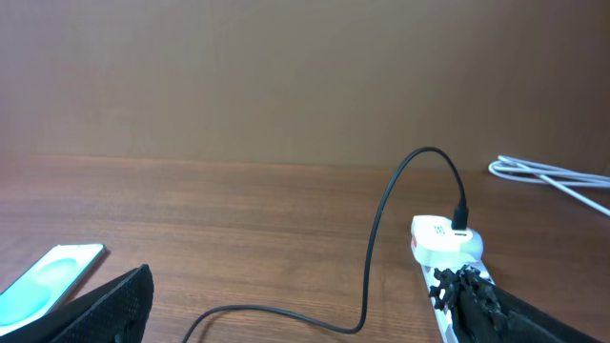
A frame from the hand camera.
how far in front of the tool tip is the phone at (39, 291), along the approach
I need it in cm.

About 16.5 centimeters, forward only.

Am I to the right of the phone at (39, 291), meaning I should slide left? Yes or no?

Yes

